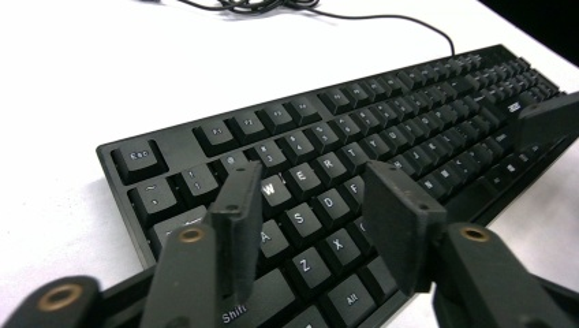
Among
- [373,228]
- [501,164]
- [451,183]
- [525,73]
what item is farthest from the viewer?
[525,73]

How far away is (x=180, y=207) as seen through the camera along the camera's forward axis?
0.12 meters

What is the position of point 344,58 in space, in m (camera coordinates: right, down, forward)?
(0.051, -0.094, 0.265)

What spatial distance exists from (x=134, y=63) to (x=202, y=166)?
4.07 inches

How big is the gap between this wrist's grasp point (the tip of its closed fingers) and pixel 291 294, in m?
0.04

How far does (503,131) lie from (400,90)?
0.09 m

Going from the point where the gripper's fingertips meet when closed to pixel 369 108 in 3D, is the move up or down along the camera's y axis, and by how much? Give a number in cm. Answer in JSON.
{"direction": "up", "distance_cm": 4.2}

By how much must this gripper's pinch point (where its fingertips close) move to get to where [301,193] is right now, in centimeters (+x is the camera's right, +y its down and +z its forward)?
(-0.5, 0.8, 2.9)

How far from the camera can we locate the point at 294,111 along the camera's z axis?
172 mm

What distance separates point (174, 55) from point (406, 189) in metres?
0.18

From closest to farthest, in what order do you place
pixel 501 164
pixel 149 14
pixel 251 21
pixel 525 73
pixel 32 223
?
pixel 32 223
pixel 501 164
pixel 149 14
pixel 251 21
pixel 525 73

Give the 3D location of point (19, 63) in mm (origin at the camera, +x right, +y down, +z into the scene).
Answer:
(-149, -55, 163)

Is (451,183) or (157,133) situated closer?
(157,133)

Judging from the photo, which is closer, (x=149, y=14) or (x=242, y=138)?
(x=242, y=138)

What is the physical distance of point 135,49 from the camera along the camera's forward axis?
19.5 cm

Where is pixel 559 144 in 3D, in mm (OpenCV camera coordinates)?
(229, -16, 248)

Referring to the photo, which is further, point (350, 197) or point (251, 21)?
point (251, 21)

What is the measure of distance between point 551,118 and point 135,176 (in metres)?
0.21

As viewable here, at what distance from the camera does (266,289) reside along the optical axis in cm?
11.3

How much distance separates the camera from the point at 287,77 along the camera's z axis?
0.22 metres

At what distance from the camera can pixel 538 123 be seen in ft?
0.53

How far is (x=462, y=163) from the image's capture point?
0.618 ft

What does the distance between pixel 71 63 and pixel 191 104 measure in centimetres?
7.3

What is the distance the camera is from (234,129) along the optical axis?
0.504 feet

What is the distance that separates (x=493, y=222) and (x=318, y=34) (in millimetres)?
209

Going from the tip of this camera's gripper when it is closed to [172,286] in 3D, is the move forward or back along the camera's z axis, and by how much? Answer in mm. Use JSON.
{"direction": "back", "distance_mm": 60}

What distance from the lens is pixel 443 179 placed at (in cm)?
17.5
